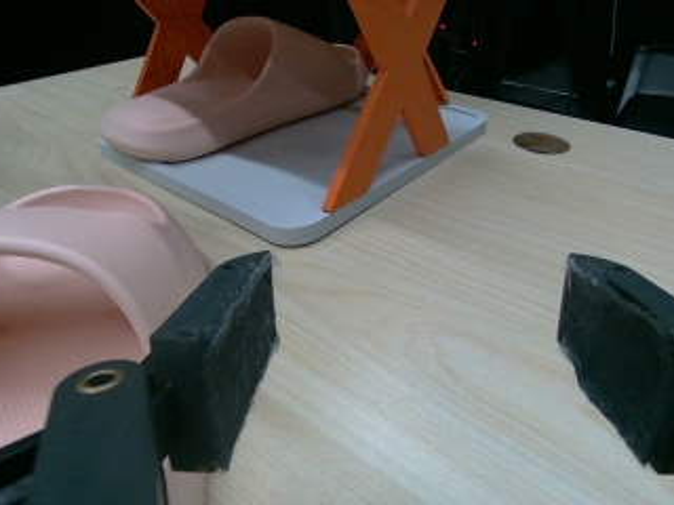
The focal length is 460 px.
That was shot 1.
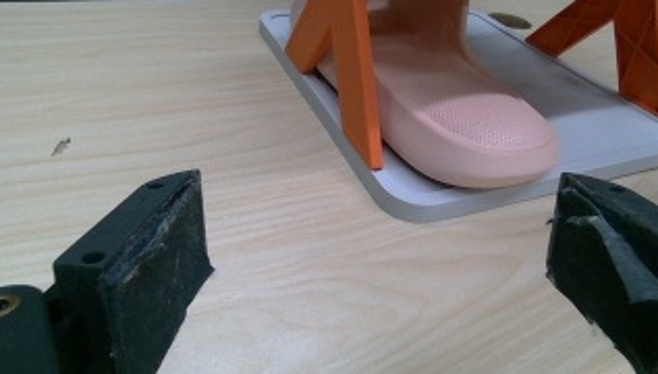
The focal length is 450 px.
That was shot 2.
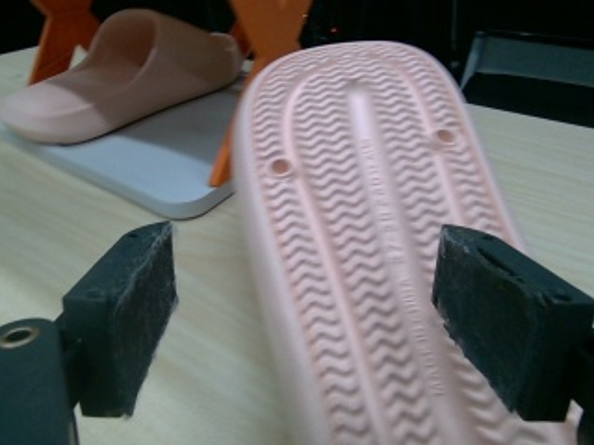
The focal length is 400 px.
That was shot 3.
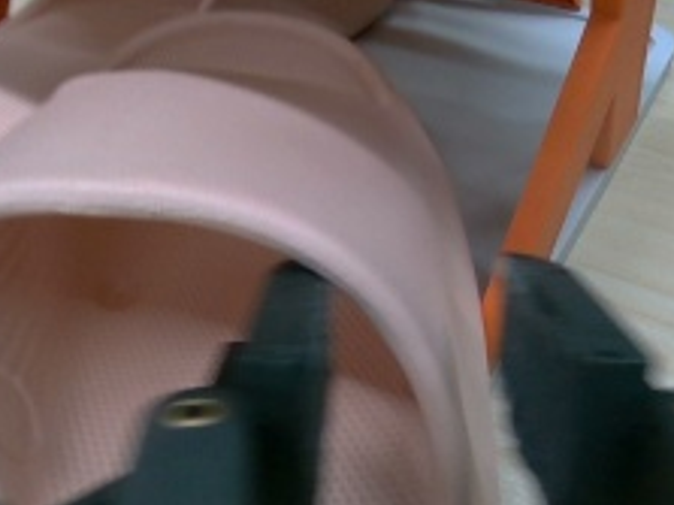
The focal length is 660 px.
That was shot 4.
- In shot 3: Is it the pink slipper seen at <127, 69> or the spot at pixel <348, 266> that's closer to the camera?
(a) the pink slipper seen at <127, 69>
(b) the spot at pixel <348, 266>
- (b)
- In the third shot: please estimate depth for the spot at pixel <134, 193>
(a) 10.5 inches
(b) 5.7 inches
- (a)
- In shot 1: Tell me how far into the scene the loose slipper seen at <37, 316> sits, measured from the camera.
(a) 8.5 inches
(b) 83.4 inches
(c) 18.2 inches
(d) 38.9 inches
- (a)
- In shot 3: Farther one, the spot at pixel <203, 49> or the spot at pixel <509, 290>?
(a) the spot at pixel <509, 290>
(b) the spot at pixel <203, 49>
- (b)
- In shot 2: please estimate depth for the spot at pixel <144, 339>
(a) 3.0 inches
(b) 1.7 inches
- (a)
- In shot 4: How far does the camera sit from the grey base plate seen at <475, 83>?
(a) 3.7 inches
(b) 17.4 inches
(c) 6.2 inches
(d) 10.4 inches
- (d)
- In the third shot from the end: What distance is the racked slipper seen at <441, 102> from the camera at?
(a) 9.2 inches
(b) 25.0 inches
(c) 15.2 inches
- (a)
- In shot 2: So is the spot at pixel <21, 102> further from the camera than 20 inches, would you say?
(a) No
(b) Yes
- (a)
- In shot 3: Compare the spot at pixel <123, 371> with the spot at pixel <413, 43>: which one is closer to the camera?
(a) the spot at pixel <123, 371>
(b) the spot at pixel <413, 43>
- (a)
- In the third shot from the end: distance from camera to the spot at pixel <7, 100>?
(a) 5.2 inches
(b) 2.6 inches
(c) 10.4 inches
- (c)
